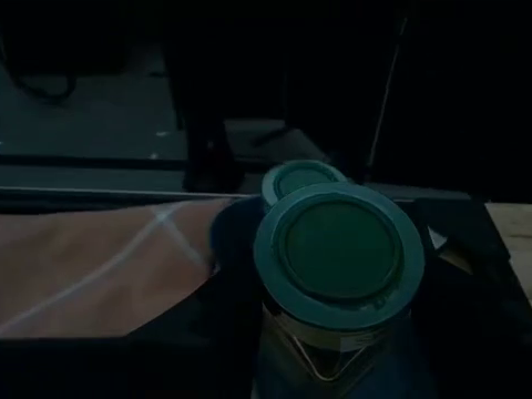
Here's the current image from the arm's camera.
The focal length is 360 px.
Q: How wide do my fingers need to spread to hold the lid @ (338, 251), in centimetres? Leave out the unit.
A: 4.3
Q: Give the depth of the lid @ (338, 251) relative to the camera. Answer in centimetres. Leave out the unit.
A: 9.2
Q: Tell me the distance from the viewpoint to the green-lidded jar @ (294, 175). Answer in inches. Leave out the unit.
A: 7.6
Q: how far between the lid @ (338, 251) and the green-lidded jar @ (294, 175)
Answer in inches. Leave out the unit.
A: 4.2
